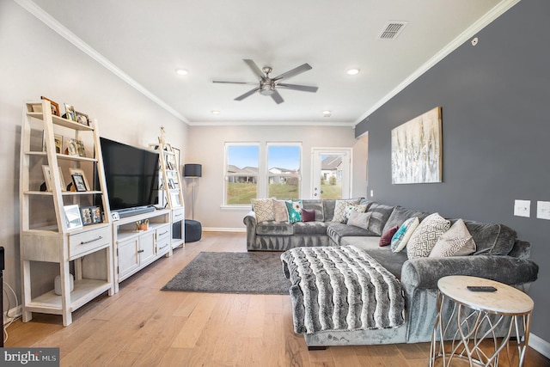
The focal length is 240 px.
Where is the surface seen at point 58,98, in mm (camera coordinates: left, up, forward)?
(2174, 856, 2410)

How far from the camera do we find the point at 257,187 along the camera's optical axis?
591cm

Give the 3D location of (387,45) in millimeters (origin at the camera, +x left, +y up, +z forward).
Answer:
(-1202, 1474, 2568)

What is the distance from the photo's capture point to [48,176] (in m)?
2.04

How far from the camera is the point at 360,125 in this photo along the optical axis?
5.39 m

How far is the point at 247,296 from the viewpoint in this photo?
8.23 feet

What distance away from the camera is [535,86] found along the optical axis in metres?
1.73

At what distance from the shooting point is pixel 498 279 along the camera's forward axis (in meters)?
1.60

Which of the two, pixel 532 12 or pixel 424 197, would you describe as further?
pixel 424 197

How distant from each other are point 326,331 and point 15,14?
3.49 m

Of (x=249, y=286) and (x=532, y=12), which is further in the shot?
(x=249, y=286)

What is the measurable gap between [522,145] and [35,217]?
408 cm

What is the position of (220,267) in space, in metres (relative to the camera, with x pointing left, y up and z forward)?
(0.75, -1.15, 3.28)

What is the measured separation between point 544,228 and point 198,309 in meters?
2.78

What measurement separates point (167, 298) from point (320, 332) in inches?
63.3

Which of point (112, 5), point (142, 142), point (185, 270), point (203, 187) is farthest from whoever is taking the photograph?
point (203, 187)

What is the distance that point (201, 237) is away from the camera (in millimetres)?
5094

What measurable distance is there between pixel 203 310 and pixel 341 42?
300 cm

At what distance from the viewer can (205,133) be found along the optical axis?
5.82 metres

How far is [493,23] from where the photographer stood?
2.06 meters

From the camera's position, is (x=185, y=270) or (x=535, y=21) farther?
(x=185, y=270)

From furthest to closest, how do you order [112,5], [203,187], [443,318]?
[203,187], [112,5], [443,318]

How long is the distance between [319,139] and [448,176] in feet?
11.3
